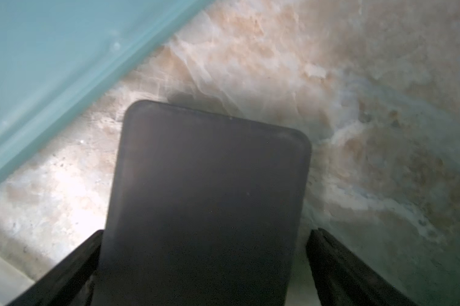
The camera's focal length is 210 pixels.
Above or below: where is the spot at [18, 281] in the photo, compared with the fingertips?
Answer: Below.
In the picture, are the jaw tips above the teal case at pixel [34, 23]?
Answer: No.
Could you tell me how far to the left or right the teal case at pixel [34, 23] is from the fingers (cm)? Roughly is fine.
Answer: 7 centimeters to the left.
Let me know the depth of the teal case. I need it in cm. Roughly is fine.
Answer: 9 centimeters.
